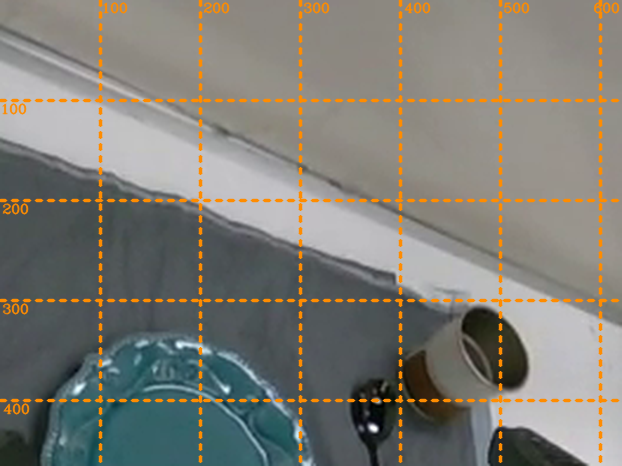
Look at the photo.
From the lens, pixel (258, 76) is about 77.9 centimeters away.
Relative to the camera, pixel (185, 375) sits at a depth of 63.8 centimeters.
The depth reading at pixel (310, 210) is 82.0 centimeters.
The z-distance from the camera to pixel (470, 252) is 92.9 centimeters.
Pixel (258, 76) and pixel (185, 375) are 27.1 centimeters apart.
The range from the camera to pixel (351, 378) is 73.4 centimeters.
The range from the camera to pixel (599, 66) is 78.0 centimeters.
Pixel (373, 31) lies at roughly 74.5 centimeters from the camera.
